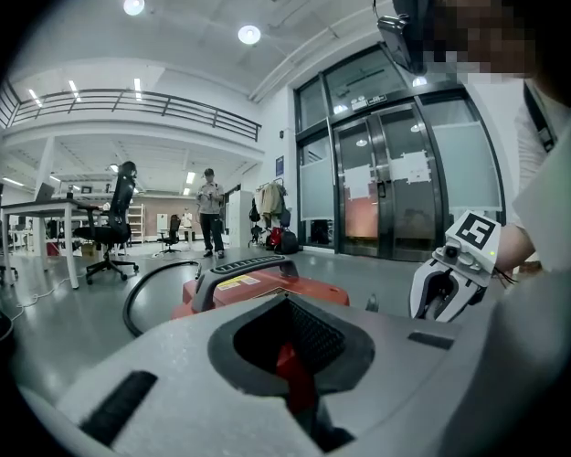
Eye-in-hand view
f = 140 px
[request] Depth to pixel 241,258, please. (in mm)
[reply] ~2273 mm
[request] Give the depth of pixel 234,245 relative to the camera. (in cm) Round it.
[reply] ~413 cm
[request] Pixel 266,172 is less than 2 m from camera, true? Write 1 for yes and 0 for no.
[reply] 0
